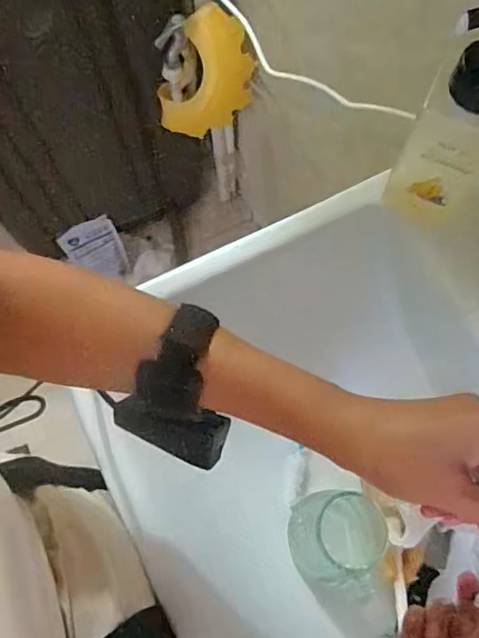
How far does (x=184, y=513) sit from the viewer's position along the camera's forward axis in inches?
20.96

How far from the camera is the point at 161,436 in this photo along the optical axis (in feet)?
1.079

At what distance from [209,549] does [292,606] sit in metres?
0.094

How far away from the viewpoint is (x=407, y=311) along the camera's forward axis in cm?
51.4

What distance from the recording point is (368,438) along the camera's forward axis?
273mm

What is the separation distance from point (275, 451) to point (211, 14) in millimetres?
722

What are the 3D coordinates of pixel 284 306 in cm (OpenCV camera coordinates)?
(4.9, -1.3, 55.7)

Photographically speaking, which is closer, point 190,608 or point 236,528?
point 190,608

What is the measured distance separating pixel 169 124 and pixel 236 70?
178 millimetres

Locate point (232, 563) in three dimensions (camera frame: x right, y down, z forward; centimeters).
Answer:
(-0.6, 23.7, 50.8)

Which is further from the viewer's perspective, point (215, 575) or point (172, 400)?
point (215, 575)

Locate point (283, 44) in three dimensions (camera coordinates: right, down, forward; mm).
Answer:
(68, -415, 795)

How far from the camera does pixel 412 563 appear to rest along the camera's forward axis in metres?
0.513

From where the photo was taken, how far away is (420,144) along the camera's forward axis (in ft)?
1.356

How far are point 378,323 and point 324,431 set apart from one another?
0.275 m

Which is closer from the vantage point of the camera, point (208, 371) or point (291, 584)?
point (208, 371)

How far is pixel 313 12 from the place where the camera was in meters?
0.688

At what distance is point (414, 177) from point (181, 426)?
0.293 metres

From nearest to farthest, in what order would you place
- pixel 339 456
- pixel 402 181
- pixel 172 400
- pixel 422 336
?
pixel 339 456
pixel 172 400
pixel 402 181
pixel 422 336

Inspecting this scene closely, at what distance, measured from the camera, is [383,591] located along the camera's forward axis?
495 millimetres

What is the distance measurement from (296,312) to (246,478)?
181 millimetres

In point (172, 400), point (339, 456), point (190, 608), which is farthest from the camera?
point (190, 608)

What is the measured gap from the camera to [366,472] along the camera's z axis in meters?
0.272
